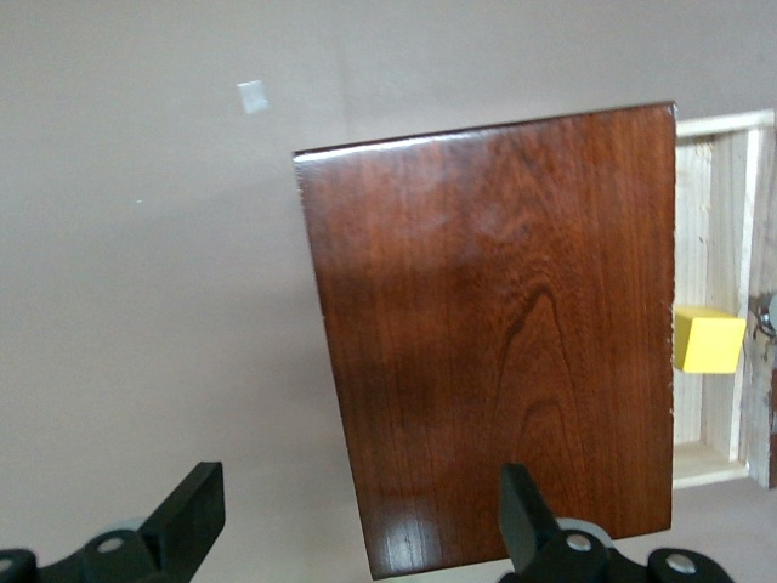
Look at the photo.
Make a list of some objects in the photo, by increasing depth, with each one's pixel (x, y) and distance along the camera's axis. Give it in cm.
brown wooden cabinet: [492, 296]; 33.3 cm
yellow cube: [705, 340]; 39.8 cm

